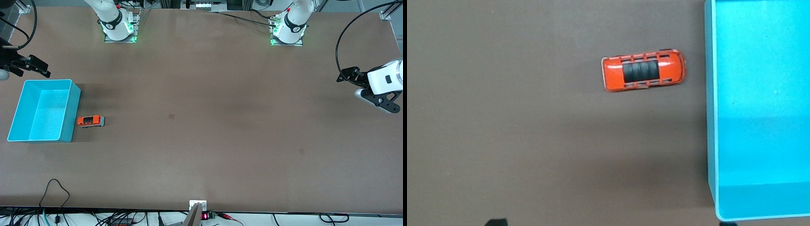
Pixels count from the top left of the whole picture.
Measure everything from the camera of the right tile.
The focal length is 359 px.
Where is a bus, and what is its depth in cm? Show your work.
Position in the image: (643, 71)
Edge pixels: (603, 75), (686, 65)
Span in the image = √((686 - 603)² + (75 - 65)²) = 84 px
Real span ≈ 12.0 cm
Depth = focal length · real span / span in the image = 359 · 12.0 / 84 = 51.3 cm
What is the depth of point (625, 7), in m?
0.541
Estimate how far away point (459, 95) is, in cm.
55.7
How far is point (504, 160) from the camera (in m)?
0.572
